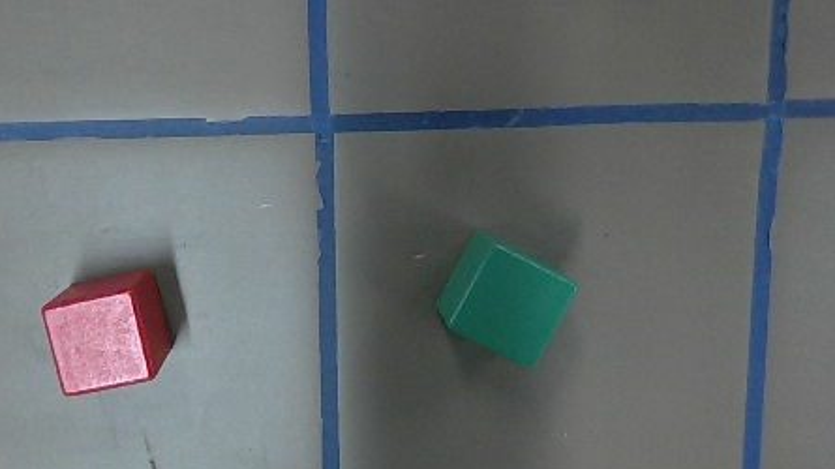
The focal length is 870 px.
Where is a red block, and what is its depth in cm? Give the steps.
Position in the image: (106, 331)
Edges: (51, 347), (170, 317)
Apparent span = √((170 - 51)² + (347 - 317)²) = 123 px
Physical span ≈ 6.8 cm
Depth = focal length · physical span / apparent span = 870 · 6.8 / 123 = 48.1 cm
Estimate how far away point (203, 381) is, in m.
0.494
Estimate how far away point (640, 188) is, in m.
0.469
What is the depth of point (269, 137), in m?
0.469
